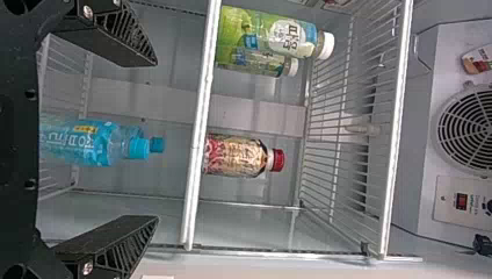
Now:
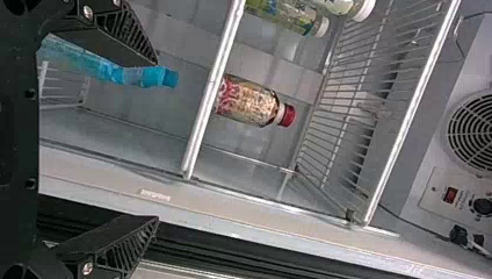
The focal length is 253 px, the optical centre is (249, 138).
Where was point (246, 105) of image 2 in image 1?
[234, 160]
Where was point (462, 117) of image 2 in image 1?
[448, 123]
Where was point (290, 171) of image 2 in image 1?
[296, 208]
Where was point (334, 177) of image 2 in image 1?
[341, 206]
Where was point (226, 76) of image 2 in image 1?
[210, 135]
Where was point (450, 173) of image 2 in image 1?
[455, 179]
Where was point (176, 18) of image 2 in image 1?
[155, 84]
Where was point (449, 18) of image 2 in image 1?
[405, 41]
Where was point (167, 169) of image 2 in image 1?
[167, 241]
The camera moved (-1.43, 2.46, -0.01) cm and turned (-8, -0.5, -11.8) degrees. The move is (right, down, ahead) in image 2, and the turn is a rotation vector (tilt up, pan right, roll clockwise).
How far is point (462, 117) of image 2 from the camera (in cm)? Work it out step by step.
In image 1: (448, 123)
Lens distortion: small
Without the rotation = (448, 123) rotated by (8, 0.5, 11.8) degrees = (455, 129)
Disparity in y = 129 − 117 = 12 px
Pixels from centre = 129 − 138 = -9 px
Depth = (focal length × move down − pixels from centre × move ahead) / disparity = (253 × 2.46 − (-9) × (-0.01)) / 12 = (622.38 − 0.09) / 12 = 622.29 / 12 = 51.9 cm
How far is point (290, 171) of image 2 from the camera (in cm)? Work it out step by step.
In image 1: (296, 208)
Lens distortion: small
Without the rotation = (296, 208) rotated by (8, 0.5, 11.8) degrees = (285, 179)
Disparity in y = 179 − 171 = 8 px, too small to triangulate
Depth by eye ≈ 68.3 cm
